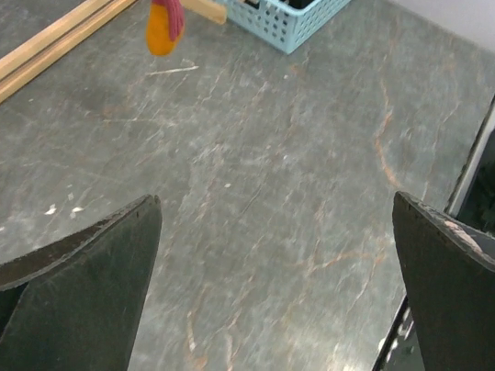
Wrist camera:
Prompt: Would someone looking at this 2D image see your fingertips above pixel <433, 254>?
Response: Yes.

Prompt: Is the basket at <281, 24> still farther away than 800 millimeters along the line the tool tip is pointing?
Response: No.

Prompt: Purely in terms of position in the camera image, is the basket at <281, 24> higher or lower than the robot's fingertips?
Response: Higher.

